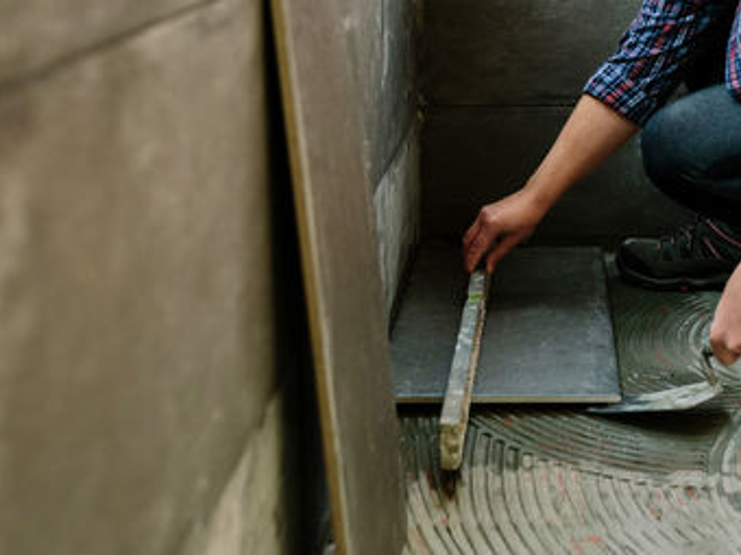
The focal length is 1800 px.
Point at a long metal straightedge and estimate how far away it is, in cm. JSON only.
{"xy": [463, 375], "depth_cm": 195.8}
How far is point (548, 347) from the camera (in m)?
2.15
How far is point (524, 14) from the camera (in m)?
2.56
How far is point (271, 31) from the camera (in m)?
1.45
